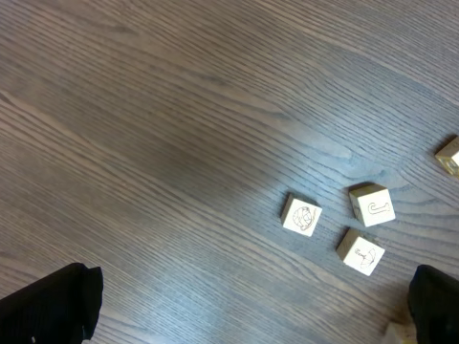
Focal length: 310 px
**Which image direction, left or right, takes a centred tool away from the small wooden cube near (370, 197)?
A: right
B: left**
B: left

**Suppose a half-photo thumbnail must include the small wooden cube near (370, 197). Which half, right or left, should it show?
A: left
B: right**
B: right

